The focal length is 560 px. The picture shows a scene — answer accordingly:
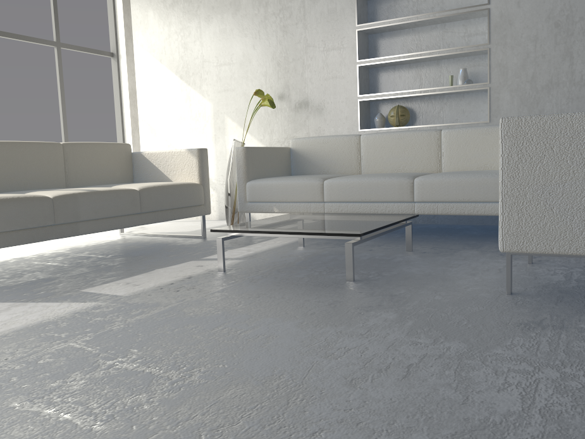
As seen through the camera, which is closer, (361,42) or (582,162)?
(582,162)

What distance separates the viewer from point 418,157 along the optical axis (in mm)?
3739

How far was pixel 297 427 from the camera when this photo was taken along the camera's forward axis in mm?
1013

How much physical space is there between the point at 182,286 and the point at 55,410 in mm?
1117

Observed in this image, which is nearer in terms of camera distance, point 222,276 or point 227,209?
point 222,276

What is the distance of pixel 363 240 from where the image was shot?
2291mm

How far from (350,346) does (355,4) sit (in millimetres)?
3273

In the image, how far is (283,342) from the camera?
4.91 feet

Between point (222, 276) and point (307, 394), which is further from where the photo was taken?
point (222, 276)

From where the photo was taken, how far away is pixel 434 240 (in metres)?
3.22

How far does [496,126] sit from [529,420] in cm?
278

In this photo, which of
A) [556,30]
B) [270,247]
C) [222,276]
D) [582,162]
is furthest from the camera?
[556,30]

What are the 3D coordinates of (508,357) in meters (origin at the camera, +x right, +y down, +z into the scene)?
(0.51, 0.33, 1.32)

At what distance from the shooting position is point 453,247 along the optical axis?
9.67 feet

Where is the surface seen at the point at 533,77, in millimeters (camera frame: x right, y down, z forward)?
(1530, -902, 3564)

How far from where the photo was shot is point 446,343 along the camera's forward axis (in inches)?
56.5

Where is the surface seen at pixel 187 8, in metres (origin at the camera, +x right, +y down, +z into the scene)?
(-0.90, -1.81, 4.83)

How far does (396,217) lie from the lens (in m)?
2.73

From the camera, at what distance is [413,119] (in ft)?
13.7

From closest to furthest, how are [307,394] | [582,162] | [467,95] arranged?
[307,394] < [582,162] < [467,95]

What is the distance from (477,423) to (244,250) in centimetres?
222

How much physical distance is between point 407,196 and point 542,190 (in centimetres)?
144

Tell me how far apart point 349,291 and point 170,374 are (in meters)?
0.90
